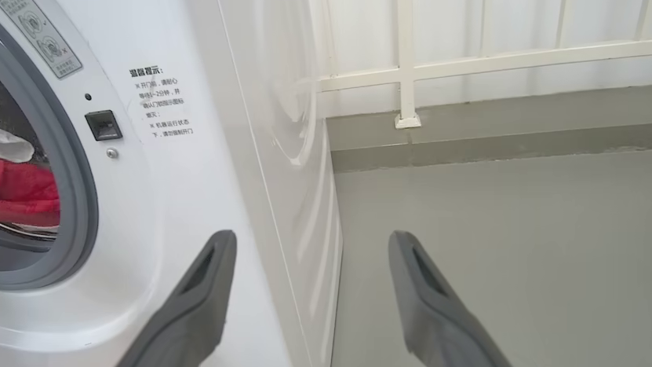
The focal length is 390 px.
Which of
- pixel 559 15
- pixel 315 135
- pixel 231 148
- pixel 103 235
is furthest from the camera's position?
pixel 559 15

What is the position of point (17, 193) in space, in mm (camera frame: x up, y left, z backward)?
(-9, 297, -347)

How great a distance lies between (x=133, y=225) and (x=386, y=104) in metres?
1.052

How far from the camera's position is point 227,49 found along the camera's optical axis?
272mm

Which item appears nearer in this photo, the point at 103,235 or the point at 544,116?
the point at 103,235

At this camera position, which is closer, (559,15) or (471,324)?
(471,324)

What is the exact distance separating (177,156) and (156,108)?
0.114ft

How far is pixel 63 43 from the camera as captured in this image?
25.4 centimetres

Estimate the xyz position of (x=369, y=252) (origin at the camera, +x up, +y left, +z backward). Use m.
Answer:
(-0.152, -0.094, -0.843)

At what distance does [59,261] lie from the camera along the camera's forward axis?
0.358 meters

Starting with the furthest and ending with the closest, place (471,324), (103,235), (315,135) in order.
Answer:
1. (315,135)
2. (103,235)
3. (471,324)

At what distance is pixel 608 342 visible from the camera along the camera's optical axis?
584mm

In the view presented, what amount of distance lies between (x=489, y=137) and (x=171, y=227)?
99.9cm

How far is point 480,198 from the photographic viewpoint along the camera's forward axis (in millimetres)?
978

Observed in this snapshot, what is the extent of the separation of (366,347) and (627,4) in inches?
44.83

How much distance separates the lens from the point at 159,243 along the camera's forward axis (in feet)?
1.035

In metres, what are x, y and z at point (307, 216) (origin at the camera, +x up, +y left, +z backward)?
(-0.044, 0.025, -0.504)

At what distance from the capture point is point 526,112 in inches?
47.34

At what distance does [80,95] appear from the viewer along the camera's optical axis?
0.893 ft

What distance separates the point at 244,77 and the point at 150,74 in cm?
7.8

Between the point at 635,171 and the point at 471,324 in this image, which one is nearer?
the point at 471,324

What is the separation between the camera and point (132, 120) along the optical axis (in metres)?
0.256

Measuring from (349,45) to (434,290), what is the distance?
118.1cm
